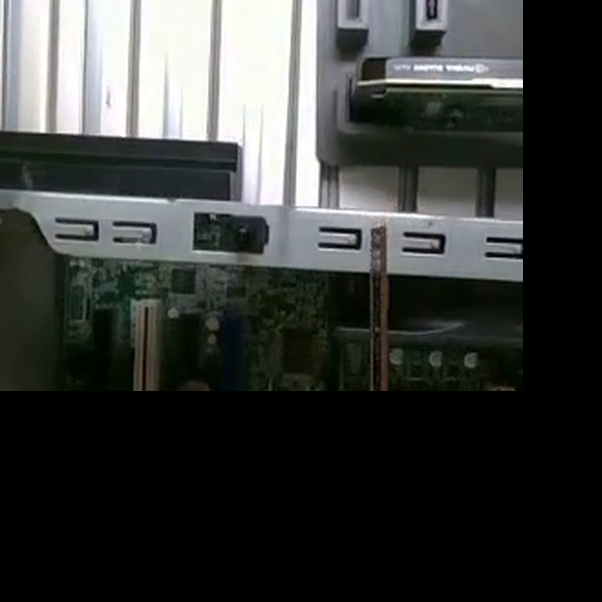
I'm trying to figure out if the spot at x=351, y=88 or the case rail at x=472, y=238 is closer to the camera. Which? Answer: case rail at x=472, y=238
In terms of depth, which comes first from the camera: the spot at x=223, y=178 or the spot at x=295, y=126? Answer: spot at x=223, y=178
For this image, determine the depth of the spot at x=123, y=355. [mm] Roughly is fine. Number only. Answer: 346
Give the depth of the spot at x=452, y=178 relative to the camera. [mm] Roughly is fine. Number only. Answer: 357
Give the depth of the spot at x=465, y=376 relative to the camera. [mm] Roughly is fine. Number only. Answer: 337
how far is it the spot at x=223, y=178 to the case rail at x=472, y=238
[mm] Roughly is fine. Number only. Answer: 73
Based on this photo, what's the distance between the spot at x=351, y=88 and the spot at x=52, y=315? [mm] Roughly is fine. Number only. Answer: 173
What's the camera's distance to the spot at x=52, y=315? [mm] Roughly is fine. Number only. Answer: 343
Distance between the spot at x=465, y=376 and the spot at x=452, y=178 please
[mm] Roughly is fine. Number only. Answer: 99
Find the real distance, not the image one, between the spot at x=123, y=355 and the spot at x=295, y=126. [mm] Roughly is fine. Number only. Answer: 138
